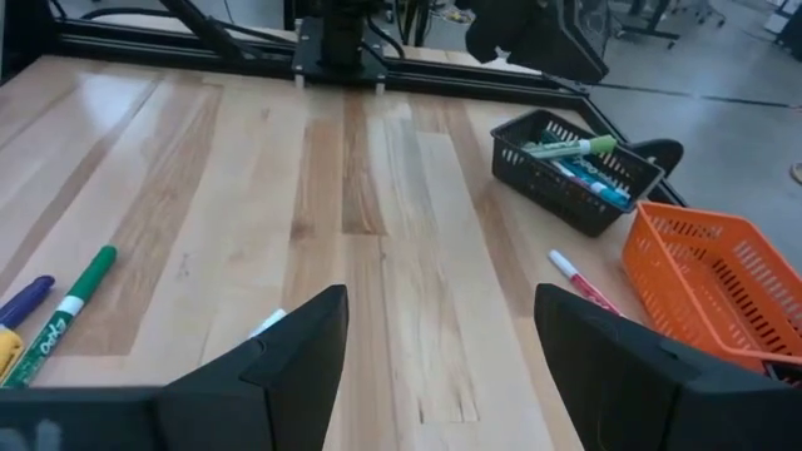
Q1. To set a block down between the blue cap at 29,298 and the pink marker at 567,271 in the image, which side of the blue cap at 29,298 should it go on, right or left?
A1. Right.

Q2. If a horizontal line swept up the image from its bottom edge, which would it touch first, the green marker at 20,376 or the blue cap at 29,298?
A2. The green marker.

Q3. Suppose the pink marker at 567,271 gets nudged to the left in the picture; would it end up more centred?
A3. Yes.

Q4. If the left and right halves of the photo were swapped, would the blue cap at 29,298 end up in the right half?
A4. Yes.

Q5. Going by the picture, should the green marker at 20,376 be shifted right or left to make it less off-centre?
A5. Right.

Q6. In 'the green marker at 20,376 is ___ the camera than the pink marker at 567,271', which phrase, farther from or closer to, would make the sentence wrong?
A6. Farther from.

